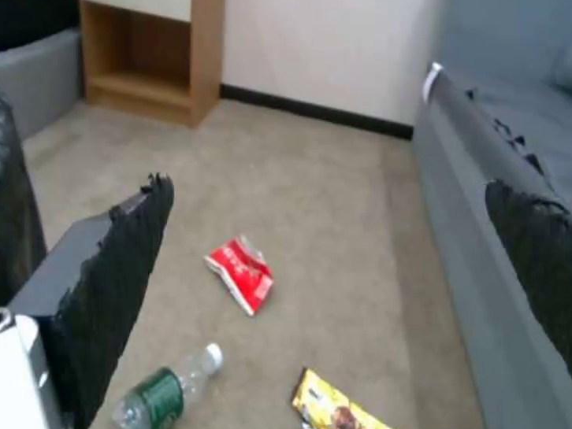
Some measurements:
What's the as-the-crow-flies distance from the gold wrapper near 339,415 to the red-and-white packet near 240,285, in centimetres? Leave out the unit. 28.3
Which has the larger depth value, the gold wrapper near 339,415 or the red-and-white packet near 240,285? red-and-white packet
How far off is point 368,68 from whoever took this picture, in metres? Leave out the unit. 1.523
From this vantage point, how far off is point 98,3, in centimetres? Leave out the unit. 134.0
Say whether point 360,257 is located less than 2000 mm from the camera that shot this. Yes.
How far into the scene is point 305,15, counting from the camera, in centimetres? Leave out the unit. 149.5
